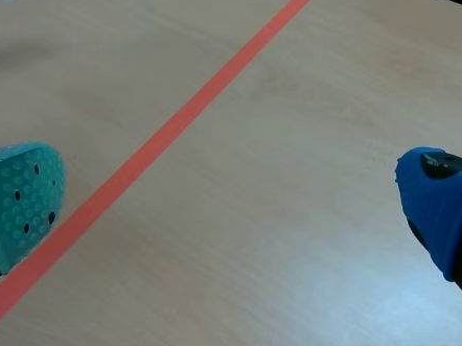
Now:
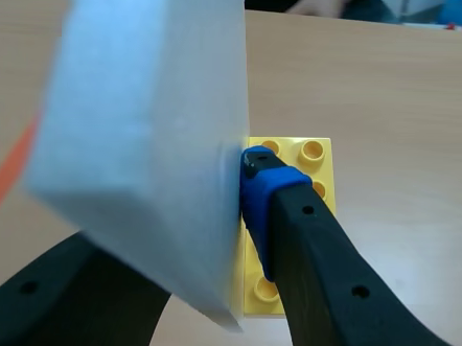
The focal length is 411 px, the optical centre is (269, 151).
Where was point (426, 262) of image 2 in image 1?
out of view
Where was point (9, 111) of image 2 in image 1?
[241, 24]
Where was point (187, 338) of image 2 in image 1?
[346, 216]
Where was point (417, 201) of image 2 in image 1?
out of view
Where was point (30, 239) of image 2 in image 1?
[247, 116]
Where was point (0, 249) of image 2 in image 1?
[226, 115]
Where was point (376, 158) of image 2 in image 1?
out of view
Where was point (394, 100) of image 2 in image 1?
out of view
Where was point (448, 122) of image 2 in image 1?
out of view
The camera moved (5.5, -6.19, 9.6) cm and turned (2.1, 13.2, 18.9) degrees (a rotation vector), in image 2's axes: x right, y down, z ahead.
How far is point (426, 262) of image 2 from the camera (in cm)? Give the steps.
In image 1: out of view, so can't triangulate
Depth by eye ≈ 30.5 cm
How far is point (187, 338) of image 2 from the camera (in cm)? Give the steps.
In image 1: (346, 216)
Lens distortion: small
Without the rotation = (346, 216) rotated by (-2.1, -13.2, -18.9) degrees = (271, 217)
Disparity in y = 217 - 338 = -121 px
Pixels from centre = 217 - 151 = 66 px
Depth = (focal length · move down - pixels from centre · move ahead) / disparity = (411 · (-6.19) - 66 · 9.6) / (-121) = (-2544.09 - 633.6) / (-121) = -3177.69 / (-121) = 26.3 cm
